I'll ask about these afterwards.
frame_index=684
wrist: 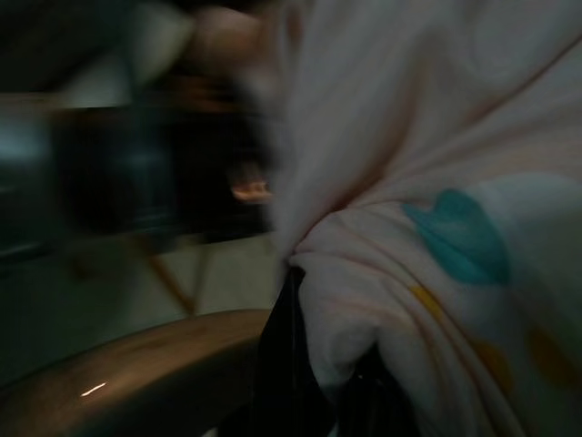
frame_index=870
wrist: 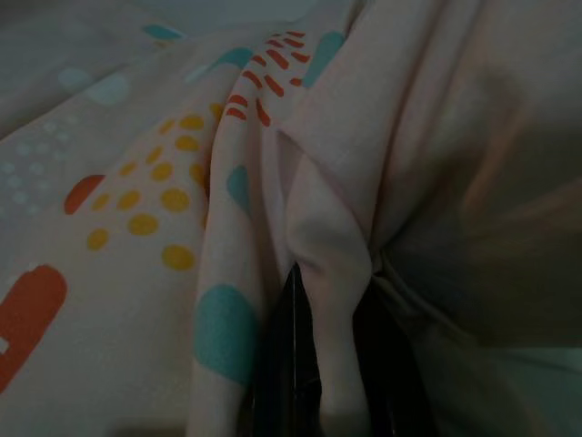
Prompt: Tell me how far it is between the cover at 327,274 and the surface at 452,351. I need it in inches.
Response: 1.6 inches or so.

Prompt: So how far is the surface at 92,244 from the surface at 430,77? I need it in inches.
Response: It's about 3.5 inches.

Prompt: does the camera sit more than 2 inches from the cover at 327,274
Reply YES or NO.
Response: YES

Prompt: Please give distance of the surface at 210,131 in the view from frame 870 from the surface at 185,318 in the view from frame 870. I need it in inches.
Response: Somewhere around 2.2 inches.

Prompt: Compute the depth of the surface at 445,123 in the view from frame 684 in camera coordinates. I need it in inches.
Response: It's roughly 3.1 inches from the lens.

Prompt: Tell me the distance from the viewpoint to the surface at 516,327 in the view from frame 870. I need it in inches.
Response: Maybe 3.4 inches.

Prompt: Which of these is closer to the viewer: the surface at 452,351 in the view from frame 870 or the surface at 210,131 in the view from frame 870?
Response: The surface at 452,351 in the view from frame 870 is nearer.

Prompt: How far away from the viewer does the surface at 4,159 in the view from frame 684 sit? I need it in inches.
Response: Somewhere near 4.9 inches.

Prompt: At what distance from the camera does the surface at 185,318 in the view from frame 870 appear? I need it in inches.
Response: I'd estimate 3.2 inches.

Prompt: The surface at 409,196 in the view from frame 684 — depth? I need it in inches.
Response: Its depth is about 3.0 inches.

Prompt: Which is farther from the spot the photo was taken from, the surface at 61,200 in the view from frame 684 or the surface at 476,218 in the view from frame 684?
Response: The surface at 61,200 in the view from frame 684 sits farther back.

